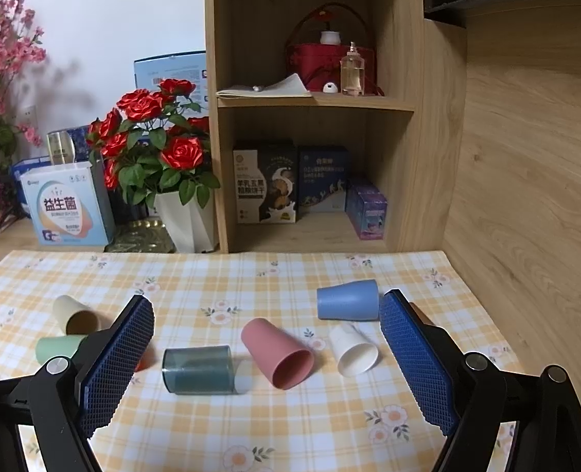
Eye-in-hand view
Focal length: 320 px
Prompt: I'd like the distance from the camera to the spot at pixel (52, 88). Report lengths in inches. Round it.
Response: 32 in.

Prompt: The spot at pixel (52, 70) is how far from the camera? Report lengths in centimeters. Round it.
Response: 79 cm.

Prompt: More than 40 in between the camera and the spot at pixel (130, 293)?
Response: Nope.

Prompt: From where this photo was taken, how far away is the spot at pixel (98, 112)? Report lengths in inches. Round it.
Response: 35 in.

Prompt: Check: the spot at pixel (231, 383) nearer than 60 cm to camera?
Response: Yep.

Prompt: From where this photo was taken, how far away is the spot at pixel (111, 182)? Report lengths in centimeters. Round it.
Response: 62 cm.

